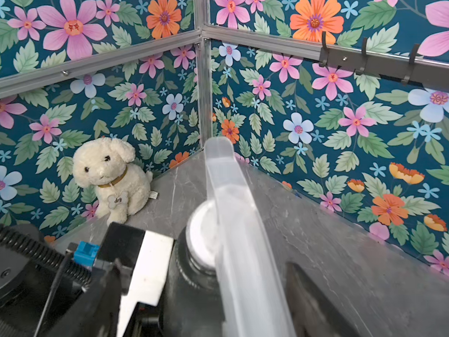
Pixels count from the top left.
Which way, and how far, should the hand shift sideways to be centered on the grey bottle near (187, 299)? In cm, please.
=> left by 0.4 centimeters
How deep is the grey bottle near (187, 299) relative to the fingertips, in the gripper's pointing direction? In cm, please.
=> 2.5 centimeters
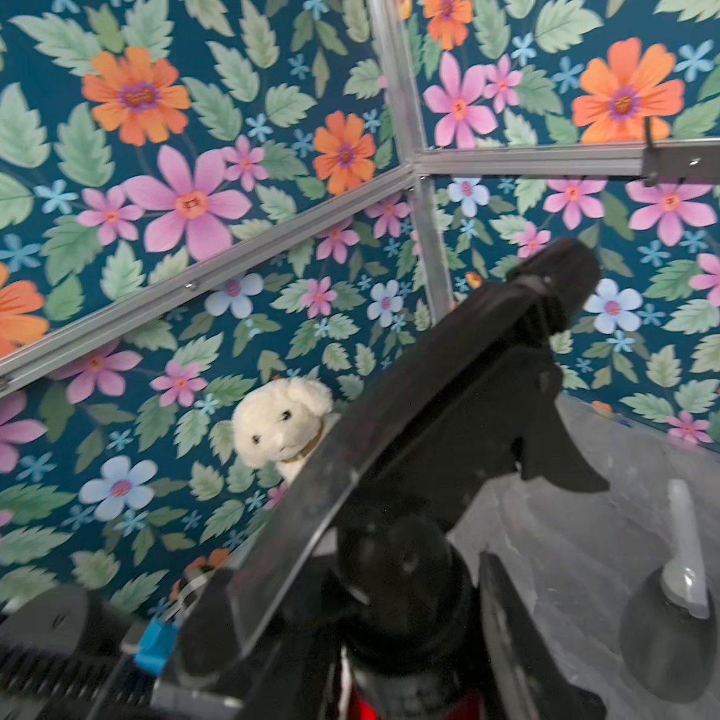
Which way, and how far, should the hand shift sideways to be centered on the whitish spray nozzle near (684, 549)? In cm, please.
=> right by 22.9 centimeters
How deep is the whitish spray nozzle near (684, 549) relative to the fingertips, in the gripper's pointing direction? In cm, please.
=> 16.4 centimeters
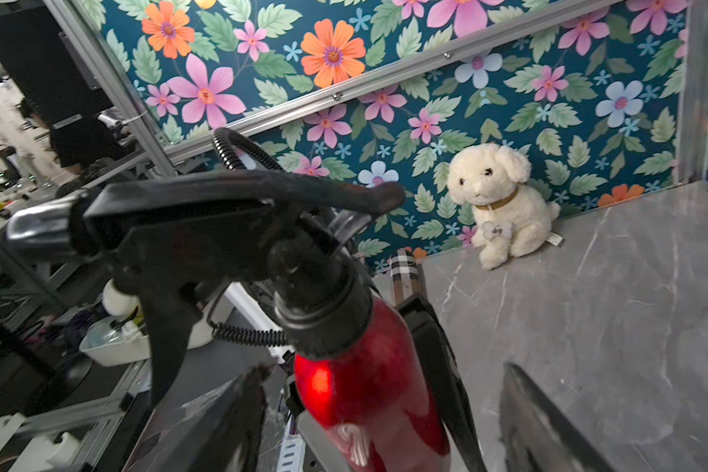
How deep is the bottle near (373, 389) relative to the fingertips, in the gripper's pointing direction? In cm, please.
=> 1.6 centimeters
